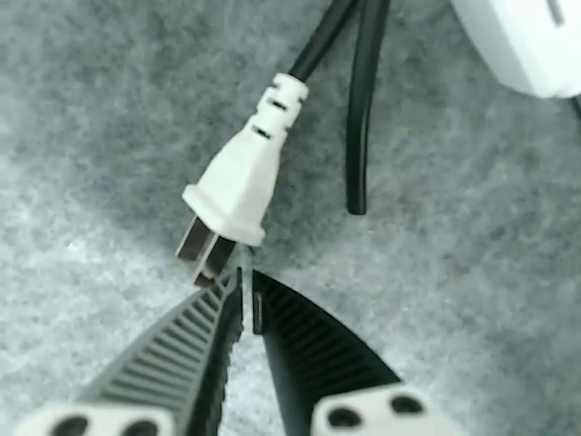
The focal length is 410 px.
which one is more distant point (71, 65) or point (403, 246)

point (403, 246)

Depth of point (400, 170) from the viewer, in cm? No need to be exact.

11

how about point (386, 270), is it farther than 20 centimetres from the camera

no

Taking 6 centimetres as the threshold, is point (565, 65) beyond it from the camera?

yes

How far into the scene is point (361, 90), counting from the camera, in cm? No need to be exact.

10

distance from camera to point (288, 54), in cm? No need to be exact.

10

